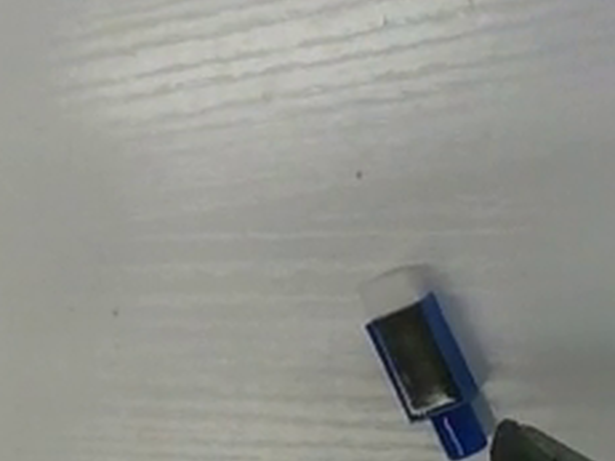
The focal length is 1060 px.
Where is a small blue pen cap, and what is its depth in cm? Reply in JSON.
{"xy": [408, 326], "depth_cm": 20.8}
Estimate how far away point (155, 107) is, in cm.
23.4
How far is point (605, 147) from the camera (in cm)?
19.6
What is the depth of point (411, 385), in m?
0.209
